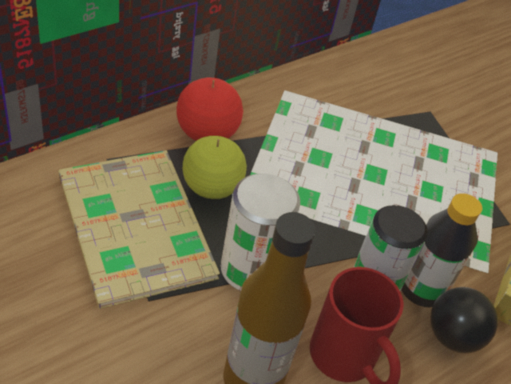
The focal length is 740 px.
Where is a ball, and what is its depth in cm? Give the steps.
Position in the image: (464, 320)
Edges: (439, 296), (487, 344)
Size in the image = √((487 - 439)² + (344 - 296)²) = 68 px
Actual size ≈ 6.5 cm
Distance = focal length · actual size / size in the image = 740 · 6.5 / 68 = 70.7 cm
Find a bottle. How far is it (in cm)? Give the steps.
Position in the image: (272, 308)
Edges: (240, 293), (309, 308)
Size in the image = √((309 - 240)² + (308 - 293)²) = 71 px
Actual size ≈ 5.8 cm
Distance = focal length · actual size / size in the image = 740 · 5.8 / 71 = 60.5 cm
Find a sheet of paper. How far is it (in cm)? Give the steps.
Position in the image: (373, 167)
Edges: (264, 143), (492, 212)
Size in the image = √((492 - 264)² + (212 - 143)²) = 238 px
Actual size ≈ 29.6 cm
Distance = focal length · actual size / size in the image = 740 · 29.6 / 238 = 92.0 cm
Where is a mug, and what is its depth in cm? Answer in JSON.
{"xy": [350, 341], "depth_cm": 67.6}
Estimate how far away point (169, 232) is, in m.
0.81
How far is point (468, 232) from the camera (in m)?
0.72
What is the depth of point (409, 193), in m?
0.91
